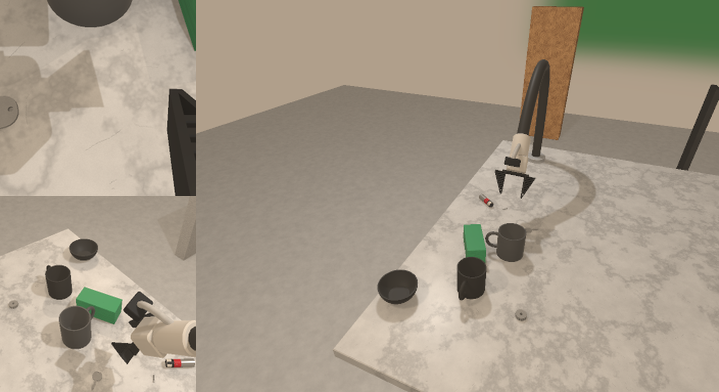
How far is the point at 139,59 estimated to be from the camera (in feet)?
0.751

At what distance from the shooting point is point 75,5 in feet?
0.674

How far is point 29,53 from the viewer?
0.231 metres

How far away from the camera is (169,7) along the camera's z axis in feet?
0.791

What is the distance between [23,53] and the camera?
23.1 centimetres

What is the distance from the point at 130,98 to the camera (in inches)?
8.69

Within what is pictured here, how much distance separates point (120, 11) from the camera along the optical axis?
0.227 metres

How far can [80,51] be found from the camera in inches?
9.10

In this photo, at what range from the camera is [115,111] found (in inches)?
8.59
